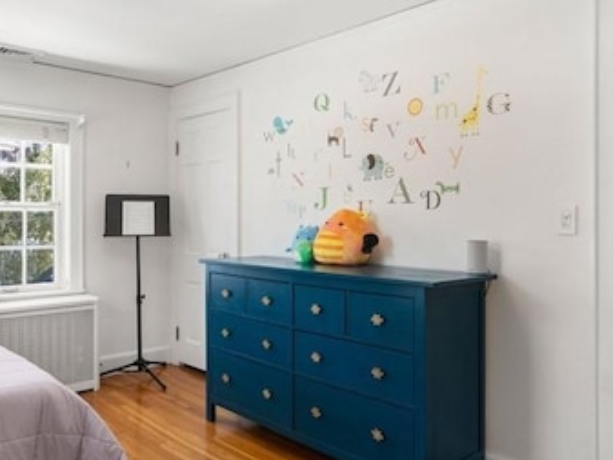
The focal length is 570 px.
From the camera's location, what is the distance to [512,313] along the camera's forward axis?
8.48 feet

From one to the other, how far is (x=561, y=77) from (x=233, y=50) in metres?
2.00

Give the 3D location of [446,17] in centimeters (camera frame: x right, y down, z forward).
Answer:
(66, -102, 280)

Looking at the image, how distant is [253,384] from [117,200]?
1842 mm

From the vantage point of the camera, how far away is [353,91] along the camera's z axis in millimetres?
3210

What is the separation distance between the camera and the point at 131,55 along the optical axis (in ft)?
12.1

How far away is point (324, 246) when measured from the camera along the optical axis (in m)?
3.02

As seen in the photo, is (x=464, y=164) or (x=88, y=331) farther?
(x=88, y=331)

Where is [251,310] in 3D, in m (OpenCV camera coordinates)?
(-0.31, 0.44, 3.10)

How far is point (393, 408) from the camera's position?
242 centimetres

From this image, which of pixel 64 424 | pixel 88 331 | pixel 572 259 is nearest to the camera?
pixel 64 424

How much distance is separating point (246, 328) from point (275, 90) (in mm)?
1570

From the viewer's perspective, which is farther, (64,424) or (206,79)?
(206,79)

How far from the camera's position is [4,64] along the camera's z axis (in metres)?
3.68

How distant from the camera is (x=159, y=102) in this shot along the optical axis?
455 centimetres

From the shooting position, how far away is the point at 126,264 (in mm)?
4377

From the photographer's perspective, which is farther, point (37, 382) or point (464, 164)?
point (464, 164)

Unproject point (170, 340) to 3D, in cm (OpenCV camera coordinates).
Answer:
(-114, 92, 463)

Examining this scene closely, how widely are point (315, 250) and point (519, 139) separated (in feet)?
3.75

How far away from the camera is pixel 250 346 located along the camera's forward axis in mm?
3119

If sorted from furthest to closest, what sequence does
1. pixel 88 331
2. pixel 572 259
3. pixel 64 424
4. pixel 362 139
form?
pixel 88 331 → pixel 362 139 → pixel 572 259 → pixel 64 424

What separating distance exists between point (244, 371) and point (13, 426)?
1557 mm

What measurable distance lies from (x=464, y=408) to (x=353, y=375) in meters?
0.50
